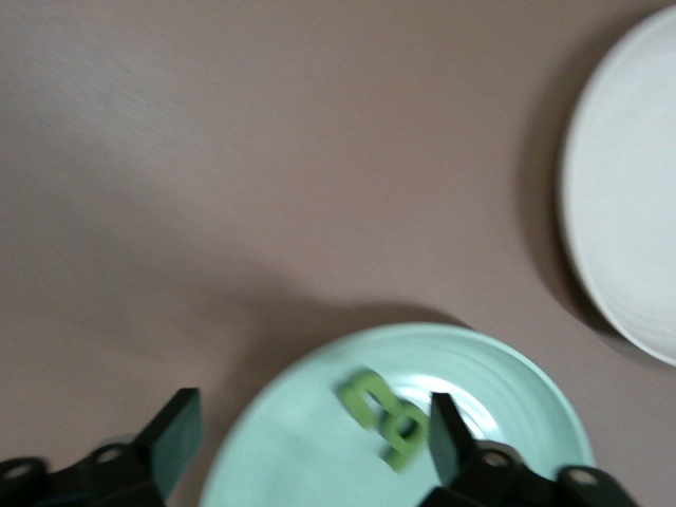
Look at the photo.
Input: Follow the gripper's pointing line: does it get within 2 centimeters of the green plate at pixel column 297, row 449?
Output: no
Input: gripper pushed 5 centimeters where it points... still short of the green plate?
Output: no
